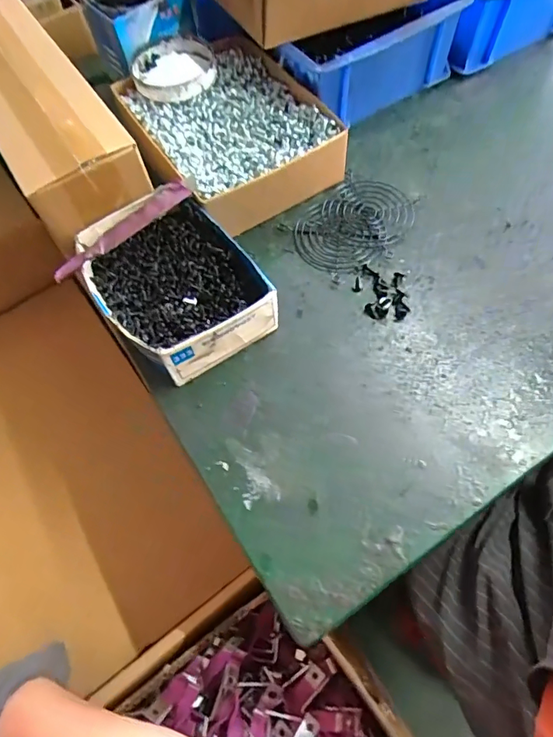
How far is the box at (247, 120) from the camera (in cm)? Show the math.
Endpoints: (151, 176), (308, 93)
Physical size ≈ 18.3 cm
Size in the image = √((308 - 151)² + (176 - 93)²) = 178 px
Focal length ≈ 450 px
Distance = focal length × physical size / size in the image = 450 × 18.3 / 178 = 46.3 cm
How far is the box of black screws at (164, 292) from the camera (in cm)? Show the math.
Endpoints: (115, 212), (234, 355)
Physical size ≈ 16.1 cm
Size in the image = √((234 - 115)² + (355 - 212)²) = 186 px
Distance = focal length × physical size / size in the image = 450 × 16.1 / 186 = 39.0 cm
